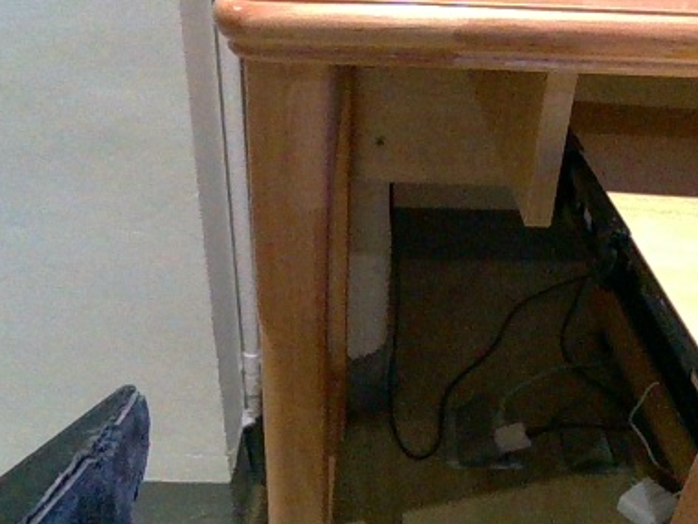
What's the z-distance of the spot at (254,258) from the camera? In centimeters, please. Roughly is fine. Digits only.
37
Tell me the distance between the spot at (254,258) and the desk leg at (289,366). In centimeters, please. Roughly is fine. Digits only.
7
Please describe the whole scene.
The photo shows one end of a wooden desk with a thick rounded edge, standing close to a pale wall. In the dim space below it are dark and light cables with some white plugs or adapters. A piece of dark blue fabric, like denim, shows in the lower left corner.
Estimate the extra distance from the camera to the adapter at (502,431) compared with the spot at (122,445). In centimeters, please. Roughly is fine. Digits only.
100
depth of the desk leg at (289,366)
In centimeters, please. Roughly is fine. Digits only.
40
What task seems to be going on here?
Unclear; no task is plain to see
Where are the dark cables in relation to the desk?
Underneath the desk
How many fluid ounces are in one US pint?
There are 16 US fluid ounces in one US pint.
